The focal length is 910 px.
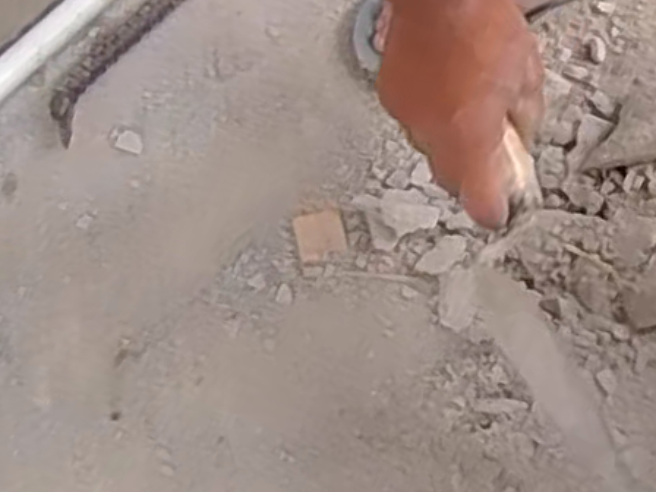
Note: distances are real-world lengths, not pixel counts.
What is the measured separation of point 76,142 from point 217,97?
0.373 ft

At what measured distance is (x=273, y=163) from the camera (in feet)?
2.247

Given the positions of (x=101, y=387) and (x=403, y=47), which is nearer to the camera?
(x=403, y=47)

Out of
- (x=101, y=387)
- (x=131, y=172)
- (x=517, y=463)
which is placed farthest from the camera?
(x=131, y=172)

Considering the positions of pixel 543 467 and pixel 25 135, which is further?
pixel 25 135

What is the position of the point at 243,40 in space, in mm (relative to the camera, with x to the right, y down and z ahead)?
(-68, -167, 736)

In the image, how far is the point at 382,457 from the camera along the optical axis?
23.20 inches

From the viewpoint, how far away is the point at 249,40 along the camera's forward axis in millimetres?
737

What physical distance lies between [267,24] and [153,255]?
0.222m

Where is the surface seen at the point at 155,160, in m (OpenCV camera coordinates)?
(-0.131, -0.065, 0.695)

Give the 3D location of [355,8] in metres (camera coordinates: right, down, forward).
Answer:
(0.022, -0.196, 0.750)

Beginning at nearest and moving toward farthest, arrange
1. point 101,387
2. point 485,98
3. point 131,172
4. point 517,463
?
1. point 485,98
2. point 517,463
3. point 101,387
4. point 131,172

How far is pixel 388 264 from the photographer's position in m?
0.645

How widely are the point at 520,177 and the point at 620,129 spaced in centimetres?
17.8

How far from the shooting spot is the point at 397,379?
0.613m

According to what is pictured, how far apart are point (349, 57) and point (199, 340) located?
0.260 m

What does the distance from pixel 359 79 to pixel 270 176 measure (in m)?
0.111

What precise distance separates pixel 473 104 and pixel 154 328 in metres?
0.281

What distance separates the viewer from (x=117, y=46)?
2.389ft

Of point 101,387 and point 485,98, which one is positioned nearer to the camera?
point 485,98

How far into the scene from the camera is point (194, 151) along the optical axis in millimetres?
696

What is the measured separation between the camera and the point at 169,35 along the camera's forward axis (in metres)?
0.744

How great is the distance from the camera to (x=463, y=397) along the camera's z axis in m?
0.593
